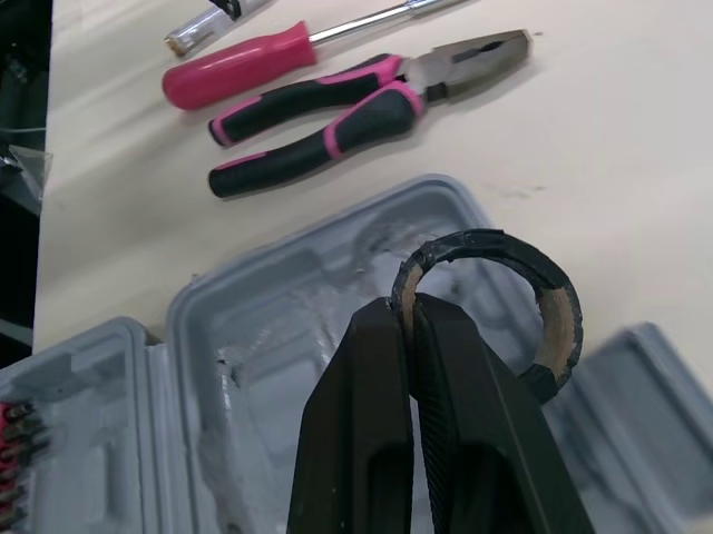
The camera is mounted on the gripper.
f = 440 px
farther one between the tape roll at (554, 335) and the point at (165, 357): The point at (165, 357).
Euclidean distance the tape roll at (554, 335) to the point at (691, 391): 3.9 centimeters.
camera-to-point at (628, 399) distance: 11.4 centimeters.
